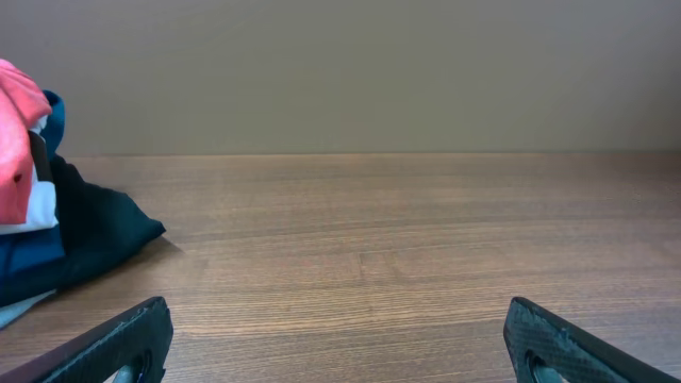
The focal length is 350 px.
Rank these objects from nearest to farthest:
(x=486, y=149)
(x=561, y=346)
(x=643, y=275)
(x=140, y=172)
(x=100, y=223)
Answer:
(x=561, y=346) → (x=100, y=223) → (x=643, y=275) → (x=140, y=172) → (x=486, y=149)

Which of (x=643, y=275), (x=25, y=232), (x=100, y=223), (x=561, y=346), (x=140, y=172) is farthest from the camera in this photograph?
(x=140, y=172)

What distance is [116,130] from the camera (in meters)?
0.56

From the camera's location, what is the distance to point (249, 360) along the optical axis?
0.886ft

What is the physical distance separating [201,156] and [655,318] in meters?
0.63

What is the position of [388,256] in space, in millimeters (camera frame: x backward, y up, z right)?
(-385, -72, 53)

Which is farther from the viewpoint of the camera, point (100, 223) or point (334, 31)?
point (334, 31)

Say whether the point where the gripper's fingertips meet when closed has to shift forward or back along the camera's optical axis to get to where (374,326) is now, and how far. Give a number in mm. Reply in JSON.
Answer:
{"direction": "forward", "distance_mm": 208}

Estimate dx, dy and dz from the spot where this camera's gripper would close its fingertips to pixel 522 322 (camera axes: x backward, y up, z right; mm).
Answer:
(8, 1, 47)

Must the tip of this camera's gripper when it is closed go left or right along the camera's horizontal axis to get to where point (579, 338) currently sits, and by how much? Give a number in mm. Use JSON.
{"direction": "right", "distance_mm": 49}

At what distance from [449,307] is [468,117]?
0.41 metres

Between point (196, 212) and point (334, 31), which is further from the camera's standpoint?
point (334, 31)

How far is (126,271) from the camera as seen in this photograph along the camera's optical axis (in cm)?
34.8

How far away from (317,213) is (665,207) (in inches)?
20.37

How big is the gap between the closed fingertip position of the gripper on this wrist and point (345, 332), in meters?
0.22

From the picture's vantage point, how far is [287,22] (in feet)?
1.66

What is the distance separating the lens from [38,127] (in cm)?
30.6

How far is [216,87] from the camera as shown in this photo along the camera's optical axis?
1.792 ft

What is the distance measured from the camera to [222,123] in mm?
580

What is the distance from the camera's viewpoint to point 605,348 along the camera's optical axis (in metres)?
0.07

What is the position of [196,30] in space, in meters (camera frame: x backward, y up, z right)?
(-0.499, 0.236, -0.211)

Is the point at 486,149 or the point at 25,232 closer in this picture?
the point at 25,232

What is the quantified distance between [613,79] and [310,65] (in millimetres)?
547

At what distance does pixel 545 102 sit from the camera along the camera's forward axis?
24.73 inches

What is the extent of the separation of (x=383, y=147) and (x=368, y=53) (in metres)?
0.17

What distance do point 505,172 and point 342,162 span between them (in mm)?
281

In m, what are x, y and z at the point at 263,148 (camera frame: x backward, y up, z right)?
(-0.612, 0.078, -0.137)
